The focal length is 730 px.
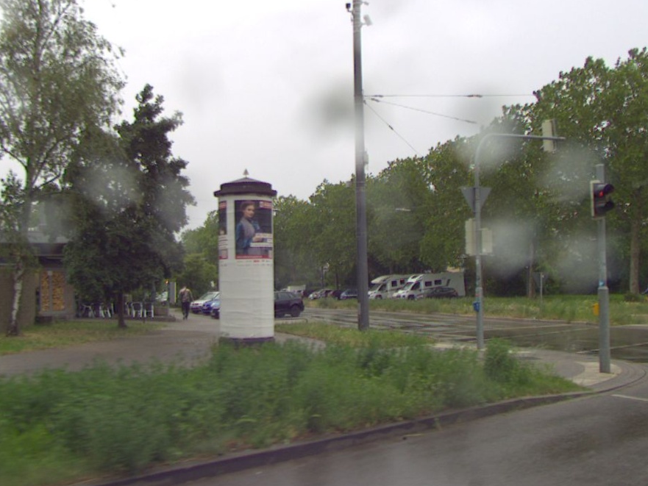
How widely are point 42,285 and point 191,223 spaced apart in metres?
11.0

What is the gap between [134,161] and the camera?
25.7m

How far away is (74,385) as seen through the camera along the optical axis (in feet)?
21.1

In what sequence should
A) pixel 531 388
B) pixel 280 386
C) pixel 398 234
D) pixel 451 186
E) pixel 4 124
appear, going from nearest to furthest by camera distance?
1. pixel 280 386
2. pixel 531 388
3. pixel 4 124
4. pixel 451 186
5. pixel 398 234

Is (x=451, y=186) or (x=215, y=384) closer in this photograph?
(x=215, y=384)

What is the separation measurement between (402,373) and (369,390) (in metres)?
1.11

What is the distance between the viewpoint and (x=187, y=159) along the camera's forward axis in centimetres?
2741

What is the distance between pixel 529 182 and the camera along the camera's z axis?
57459 millimetres

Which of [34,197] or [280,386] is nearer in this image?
[280,386]

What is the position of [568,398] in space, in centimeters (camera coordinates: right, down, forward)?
(299, 186, 929)

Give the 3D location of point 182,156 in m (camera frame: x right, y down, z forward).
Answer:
(-5.39, -3.15, 27.41)

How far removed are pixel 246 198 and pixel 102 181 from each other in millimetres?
9500

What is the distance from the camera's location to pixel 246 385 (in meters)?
6.98

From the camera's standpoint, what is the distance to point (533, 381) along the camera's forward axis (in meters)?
9.64

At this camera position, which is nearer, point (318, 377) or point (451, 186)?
point (318, 377)

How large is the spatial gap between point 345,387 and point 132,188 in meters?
17.3

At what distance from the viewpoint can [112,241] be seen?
24.4 m

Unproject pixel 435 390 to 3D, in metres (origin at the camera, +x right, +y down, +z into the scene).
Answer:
(1.17, 1.52, 7.89)

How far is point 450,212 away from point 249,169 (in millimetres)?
56059

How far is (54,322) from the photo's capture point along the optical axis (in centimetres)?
2946

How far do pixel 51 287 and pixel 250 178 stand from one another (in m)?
19.1

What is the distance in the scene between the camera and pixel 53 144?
20517mm

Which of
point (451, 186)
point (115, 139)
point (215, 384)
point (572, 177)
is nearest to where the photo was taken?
point (215, 384)
